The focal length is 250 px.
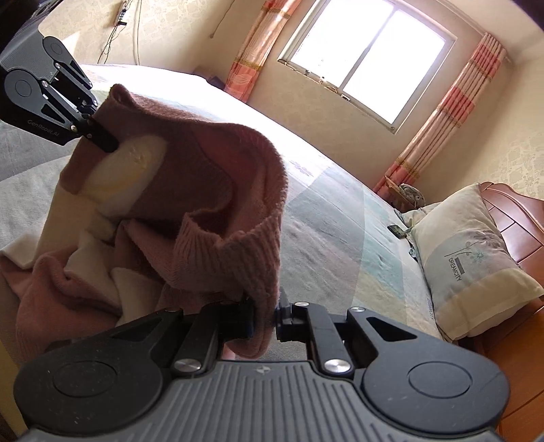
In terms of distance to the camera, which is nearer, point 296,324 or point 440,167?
point 296,324

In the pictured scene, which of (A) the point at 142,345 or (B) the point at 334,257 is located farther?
(B) the point at 334,257

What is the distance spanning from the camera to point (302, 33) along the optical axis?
2.01 meters

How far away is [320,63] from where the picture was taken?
211.6 cm

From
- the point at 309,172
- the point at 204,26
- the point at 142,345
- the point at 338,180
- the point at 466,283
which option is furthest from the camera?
the point at 204,26

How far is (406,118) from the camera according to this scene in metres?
1.96

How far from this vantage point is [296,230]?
0.56 meters

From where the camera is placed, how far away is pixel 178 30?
1.61 m

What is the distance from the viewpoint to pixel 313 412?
0.138 feet

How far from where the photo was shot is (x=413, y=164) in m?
1.93

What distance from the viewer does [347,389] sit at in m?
0.05

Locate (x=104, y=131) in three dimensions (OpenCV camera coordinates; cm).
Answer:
(-12.1, -7.8, 15.4)

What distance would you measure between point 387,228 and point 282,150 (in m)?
0.56

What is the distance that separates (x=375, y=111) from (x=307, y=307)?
2591mm

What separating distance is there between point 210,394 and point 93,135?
19.4 centimetres

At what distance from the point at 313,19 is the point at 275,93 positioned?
3.224ft

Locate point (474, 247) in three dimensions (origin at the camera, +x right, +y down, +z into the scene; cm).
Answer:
(66.6, 4.2, 59.4)
